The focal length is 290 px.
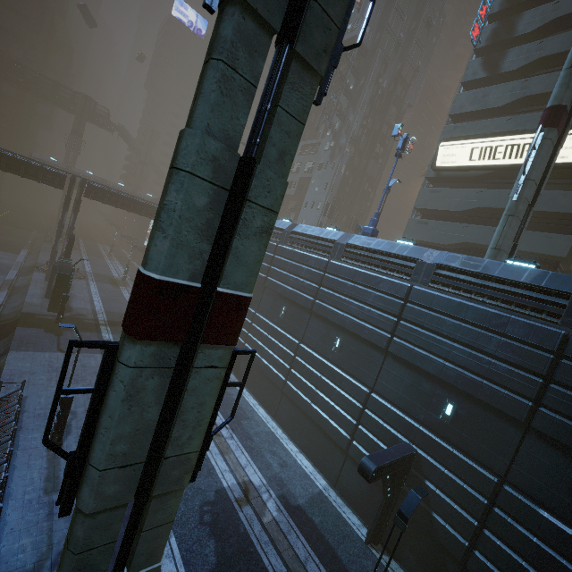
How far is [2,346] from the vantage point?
19.2 metres

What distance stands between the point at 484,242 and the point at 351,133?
25732 millimetres

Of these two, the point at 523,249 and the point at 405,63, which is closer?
the point at 523,249

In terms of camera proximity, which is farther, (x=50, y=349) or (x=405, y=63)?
(x=405, y=63)

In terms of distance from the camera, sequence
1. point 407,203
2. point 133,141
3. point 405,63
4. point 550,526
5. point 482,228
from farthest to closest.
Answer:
point 407,203 > point 133,141 > point 405,63 > point 482,228 > point 550,526

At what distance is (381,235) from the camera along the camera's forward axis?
76500mm

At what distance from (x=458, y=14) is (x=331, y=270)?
10389cm

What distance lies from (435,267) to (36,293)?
113ft

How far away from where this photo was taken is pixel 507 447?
10.8 m

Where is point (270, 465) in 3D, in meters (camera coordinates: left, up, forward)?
(0.87, -9.99, 15.94)

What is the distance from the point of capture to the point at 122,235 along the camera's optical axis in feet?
184

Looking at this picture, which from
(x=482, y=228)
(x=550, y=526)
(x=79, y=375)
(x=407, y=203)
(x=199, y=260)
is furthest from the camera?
(x=407, y=203)

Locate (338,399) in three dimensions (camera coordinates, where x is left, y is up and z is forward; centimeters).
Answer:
(-301, -656, 1645)

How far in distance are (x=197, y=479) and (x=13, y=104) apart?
307 feet

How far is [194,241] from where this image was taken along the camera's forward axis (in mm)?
4914

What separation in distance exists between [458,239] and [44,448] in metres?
29.8

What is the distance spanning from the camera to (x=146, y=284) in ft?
15.5

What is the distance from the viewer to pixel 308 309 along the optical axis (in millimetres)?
19641

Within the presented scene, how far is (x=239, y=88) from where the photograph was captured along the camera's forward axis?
15.4 feet

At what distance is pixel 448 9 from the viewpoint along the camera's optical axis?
74.1 meters

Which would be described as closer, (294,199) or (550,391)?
(550,391)

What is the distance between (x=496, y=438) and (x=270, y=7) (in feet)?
48.7

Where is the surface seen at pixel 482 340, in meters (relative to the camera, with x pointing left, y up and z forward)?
(-8.12, -2.27, 11.84)
